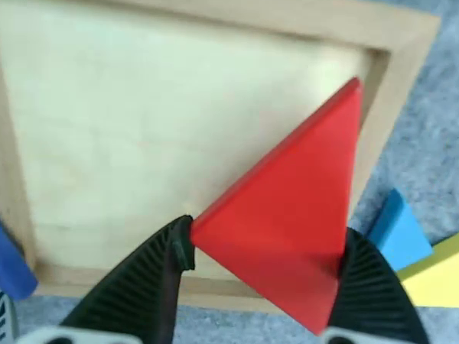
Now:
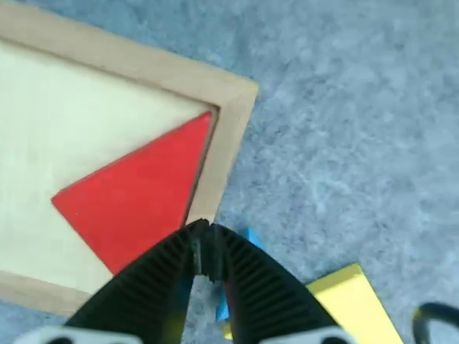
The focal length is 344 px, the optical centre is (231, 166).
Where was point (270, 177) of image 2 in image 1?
[424, 130]
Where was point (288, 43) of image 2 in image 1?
out of view
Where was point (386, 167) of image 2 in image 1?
out of view
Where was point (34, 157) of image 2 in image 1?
[153, 142]
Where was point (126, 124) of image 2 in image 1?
[263, 91]
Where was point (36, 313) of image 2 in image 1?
hidden
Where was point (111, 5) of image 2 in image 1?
out of view
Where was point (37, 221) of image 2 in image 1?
[157, 210]
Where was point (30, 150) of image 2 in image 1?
[149, 134]
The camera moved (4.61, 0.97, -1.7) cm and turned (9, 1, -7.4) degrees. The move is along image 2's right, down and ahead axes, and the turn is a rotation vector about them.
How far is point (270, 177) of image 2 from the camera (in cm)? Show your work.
In image 1: (424, 130)
Lens distortion: small
With the camera's turn undone = (424, 130) rotated by (-9, -1, 7.4) degrees = (416, 209)
Parallax in x = 416 − 270 = 146 px
Pixels from centre = 416 − 231 = 185 px
Depth = (focal length × move right − pixels from centre × move ahead) ÷ parallax = (344 × 4.61 − 185 × (-1.7)) ÷ 146 = (1585.84 − (-314.5)) ÷ 146 = 1900.34 ÷ 146 = 13.0 cm
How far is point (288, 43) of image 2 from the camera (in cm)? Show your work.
In image 1: out of view, so can't triangulate
Depth by eye ≈ 11.0 cm
